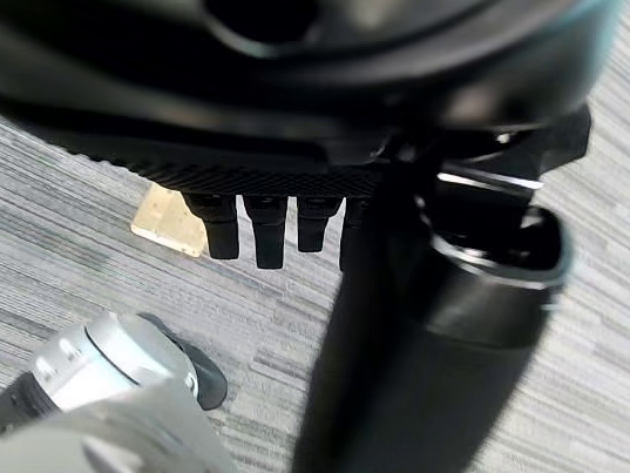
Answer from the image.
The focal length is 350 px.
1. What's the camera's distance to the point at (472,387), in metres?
0.064
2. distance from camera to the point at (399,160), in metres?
0.066
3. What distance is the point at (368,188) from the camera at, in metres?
0.080
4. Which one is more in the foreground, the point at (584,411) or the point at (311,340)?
point at (311,340)
